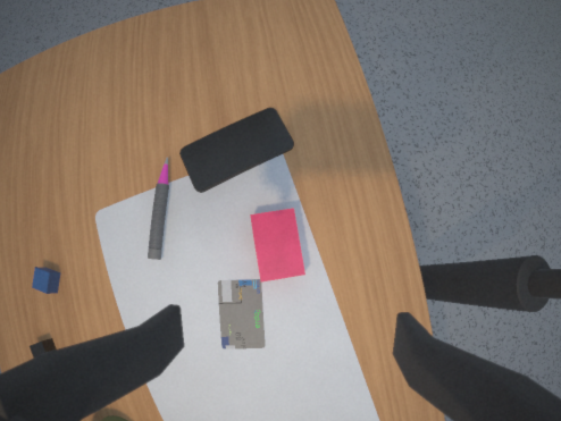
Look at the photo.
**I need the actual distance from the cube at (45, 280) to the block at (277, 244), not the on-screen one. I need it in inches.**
12.5 in

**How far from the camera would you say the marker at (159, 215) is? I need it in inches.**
15.1 in

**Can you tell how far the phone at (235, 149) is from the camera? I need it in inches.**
16.1 in

